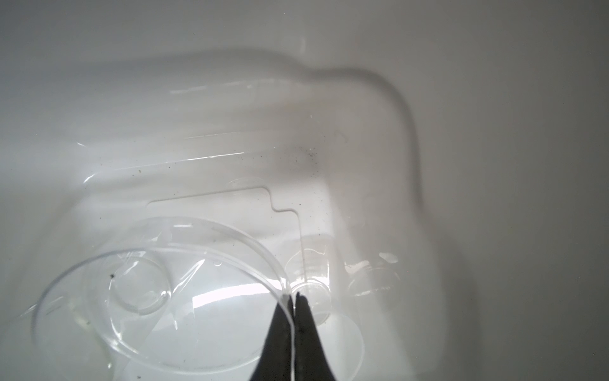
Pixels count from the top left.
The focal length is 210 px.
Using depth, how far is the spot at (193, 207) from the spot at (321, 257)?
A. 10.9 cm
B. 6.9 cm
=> A
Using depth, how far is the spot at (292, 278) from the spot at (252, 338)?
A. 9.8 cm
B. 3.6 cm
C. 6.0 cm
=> C
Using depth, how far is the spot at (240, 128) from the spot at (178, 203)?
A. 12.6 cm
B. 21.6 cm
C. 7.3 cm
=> C
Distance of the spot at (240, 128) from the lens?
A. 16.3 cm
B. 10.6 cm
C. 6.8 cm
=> A
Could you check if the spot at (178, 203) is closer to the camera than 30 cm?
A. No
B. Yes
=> B
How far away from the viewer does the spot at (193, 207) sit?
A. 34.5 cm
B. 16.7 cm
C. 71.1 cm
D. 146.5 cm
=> B
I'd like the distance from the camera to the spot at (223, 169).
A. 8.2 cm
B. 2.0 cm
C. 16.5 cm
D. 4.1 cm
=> C
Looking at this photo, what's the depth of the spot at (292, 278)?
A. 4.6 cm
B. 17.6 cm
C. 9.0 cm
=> B
